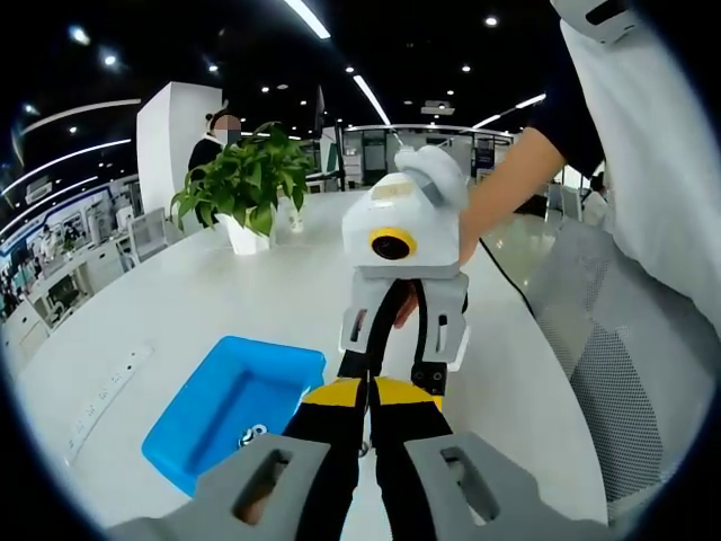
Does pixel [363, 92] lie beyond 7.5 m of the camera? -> Nope
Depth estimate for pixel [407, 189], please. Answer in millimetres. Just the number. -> 130
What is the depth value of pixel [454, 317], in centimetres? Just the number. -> 14.9
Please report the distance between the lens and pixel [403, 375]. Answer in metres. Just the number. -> 0.235
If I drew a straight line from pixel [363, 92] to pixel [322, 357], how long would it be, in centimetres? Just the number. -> 510.4
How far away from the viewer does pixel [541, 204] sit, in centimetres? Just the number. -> 417.0
